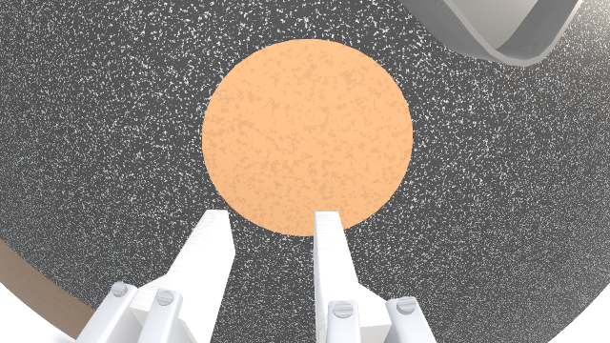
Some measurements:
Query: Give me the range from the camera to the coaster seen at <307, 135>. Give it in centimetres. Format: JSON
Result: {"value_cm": 12.0}
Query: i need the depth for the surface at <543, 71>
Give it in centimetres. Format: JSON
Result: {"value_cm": 10.5}
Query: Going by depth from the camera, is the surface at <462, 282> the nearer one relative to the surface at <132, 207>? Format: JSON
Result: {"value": false}
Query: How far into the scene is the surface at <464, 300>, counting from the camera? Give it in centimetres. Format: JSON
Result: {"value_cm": 20.0}
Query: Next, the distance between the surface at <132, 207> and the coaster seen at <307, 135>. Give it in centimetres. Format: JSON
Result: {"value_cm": 11.8}
